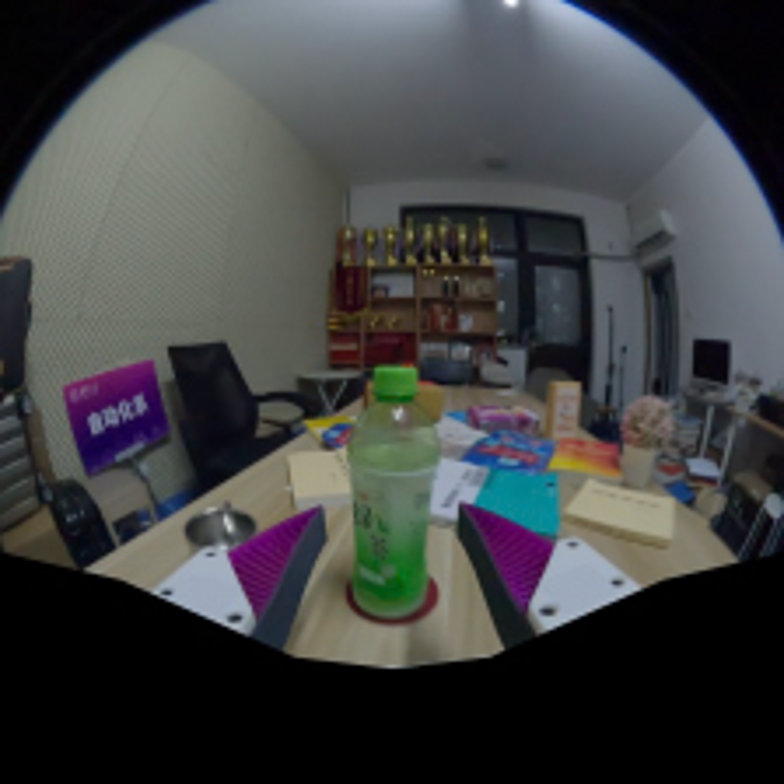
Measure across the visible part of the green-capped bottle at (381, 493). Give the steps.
Real span ≈ 5.3 cm
Endpoints: (351, 493), (428, 493)
Span in pixels = 428 - 351 = 77 px
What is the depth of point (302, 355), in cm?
282.0
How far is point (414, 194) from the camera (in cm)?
311.9
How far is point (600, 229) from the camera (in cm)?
274.6
